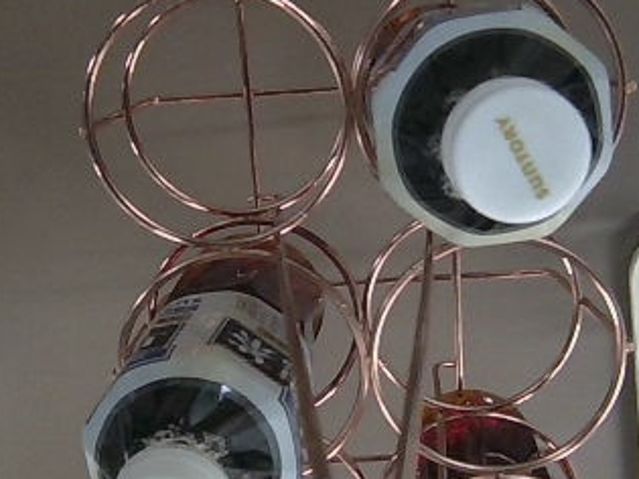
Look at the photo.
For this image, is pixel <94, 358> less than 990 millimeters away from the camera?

Yes.

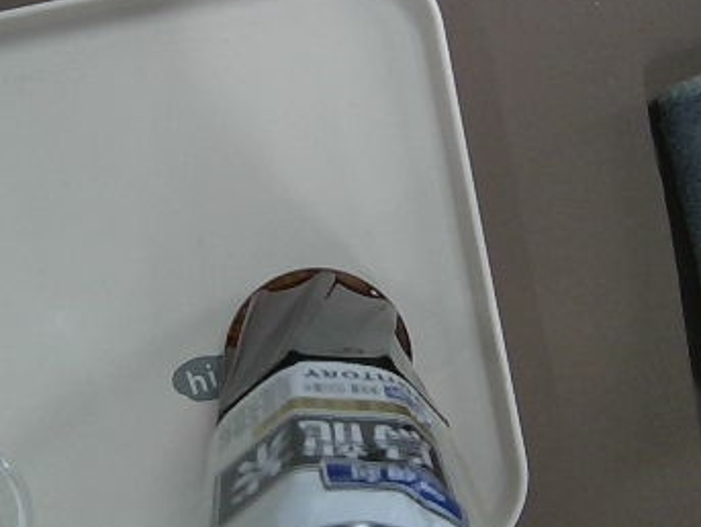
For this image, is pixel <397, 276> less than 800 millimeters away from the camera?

Yes.

